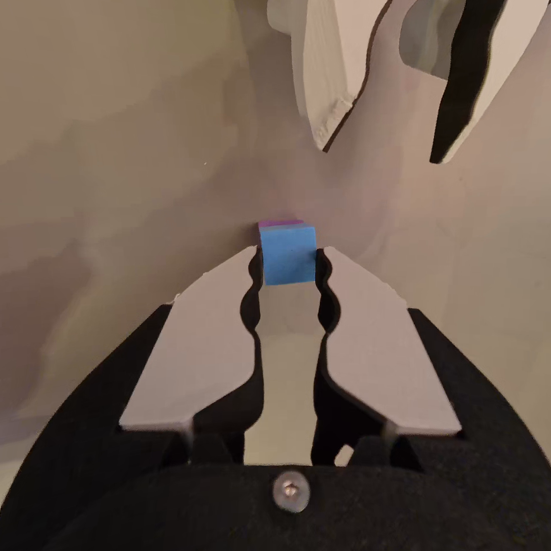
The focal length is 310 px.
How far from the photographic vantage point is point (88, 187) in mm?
180

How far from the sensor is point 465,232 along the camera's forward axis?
202 mm

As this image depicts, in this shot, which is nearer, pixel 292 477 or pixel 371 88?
pixel 292 477

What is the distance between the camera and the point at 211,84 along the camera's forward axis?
0.17 metres

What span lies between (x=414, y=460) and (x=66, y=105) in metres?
0.22

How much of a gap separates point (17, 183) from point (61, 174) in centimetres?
2.3

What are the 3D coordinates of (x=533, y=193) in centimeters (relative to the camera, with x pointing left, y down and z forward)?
(-17.3, -5.5, 19.9)

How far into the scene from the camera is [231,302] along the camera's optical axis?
9.5 cm

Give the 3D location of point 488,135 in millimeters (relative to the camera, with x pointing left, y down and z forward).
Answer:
(-135, -88, 190)

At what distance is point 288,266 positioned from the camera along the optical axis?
142mm

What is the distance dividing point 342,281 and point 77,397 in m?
0.08

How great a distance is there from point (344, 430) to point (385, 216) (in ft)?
0.51

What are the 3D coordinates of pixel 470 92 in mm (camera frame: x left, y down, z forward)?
(-72, -67, 111)

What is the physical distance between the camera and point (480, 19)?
0.338 feet

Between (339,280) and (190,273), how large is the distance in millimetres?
116

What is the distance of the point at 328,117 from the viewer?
9.7 centimetres

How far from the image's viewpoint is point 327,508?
47 millimetres

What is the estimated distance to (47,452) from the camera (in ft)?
0.20
